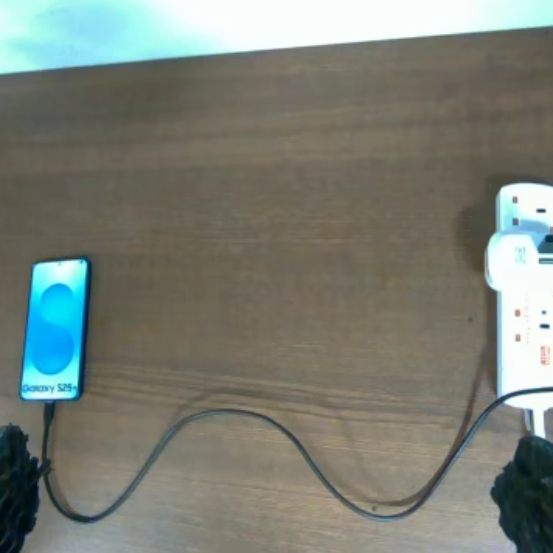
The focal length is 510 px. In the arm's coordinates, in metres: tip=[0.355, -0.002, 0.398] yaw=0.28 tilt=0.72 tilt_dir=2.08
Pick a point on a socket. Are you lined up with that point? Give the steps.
Socket: pixel (539, 297)
Spot straight below the gripper: (357, 419)
Error right in the picture ≈ 0.167 m
Error up in the picture ≈ 0.107 m
Picture right, in the arm's axes = (cos(yaw), sin(yaw)) = (cos(0.28), sin(0.28)) = (0.961, 0.276)
Picture up, in the arm's axes = (-sin(yaw), cos(yaw)) = (-0.276, 0.961)
Move = error right * picture right + error up * picture up = 0.167 * (0.961, 0.276) + 0.107 * (-0.276, 0.961) = (0.131, 0.149) m
Goal = tip + move = (0.355, -0.002) + (0.131, 0.149) = (0.486, 0.147) m
Distance to move = sqrt(0.131^2 + 0.149^2) = 0.198 m
Lined up (within 0.02 m)? 0.198 >= 0.02, so no
